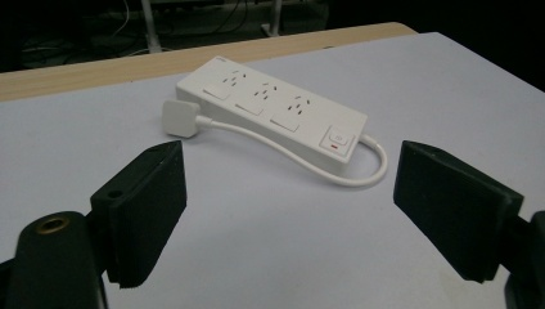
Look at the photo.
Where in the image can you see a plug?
(179,116)
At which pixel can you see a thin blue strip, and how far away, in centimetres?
I can't tell, because I don't see any thin blue strip.
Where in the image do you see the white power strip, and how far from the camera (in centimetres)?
(274,112), 31.0 centimetres
